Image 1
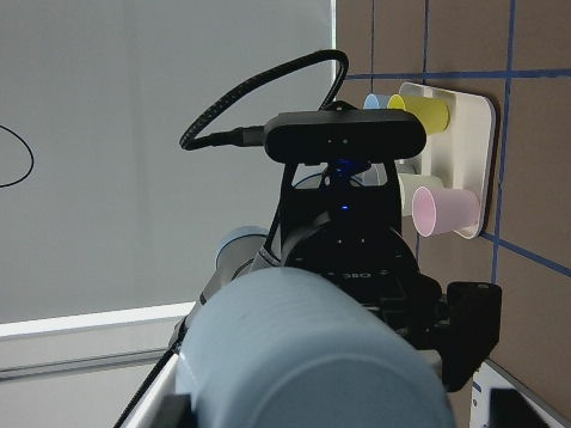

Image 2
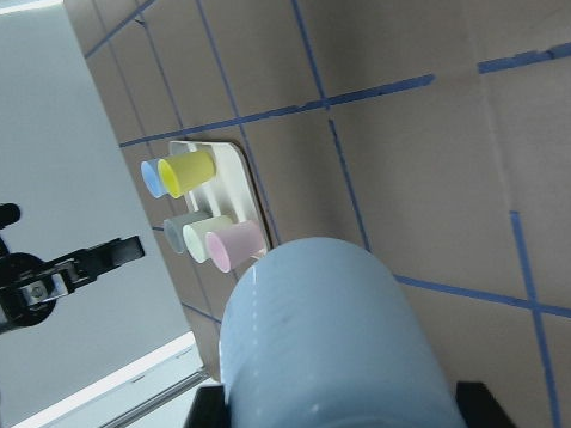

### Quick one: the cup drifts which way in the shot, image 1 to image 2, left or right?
left

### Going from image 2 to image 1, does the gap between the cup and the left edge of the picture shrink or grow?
grow

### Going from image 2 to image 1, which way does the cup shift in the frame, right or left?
right

